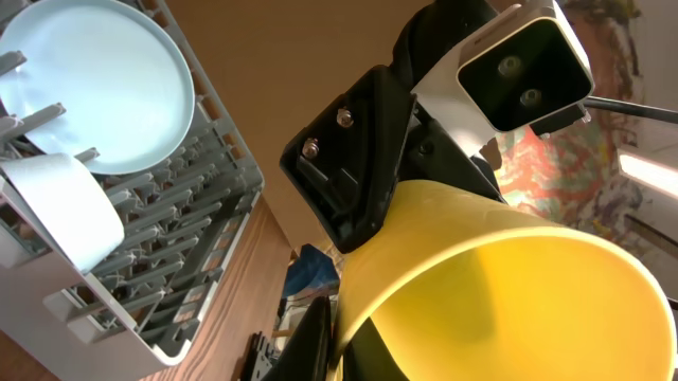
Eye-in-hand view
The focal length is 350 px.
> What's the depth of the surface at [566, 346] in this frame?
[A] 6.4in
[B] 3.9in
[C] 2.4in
B
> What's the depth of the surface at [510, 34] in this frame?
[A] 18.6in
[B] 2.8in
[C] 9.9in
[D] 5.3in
D
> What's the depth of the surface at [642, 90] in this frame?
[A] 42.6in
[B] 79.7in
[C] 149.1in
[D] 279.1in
B
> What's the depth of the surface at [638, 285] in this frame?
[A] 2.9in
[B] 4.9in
A
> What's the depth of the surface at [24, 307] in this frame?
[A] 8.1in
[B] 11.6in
B
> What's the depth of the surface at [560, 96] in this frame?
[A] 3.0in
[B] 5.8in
B
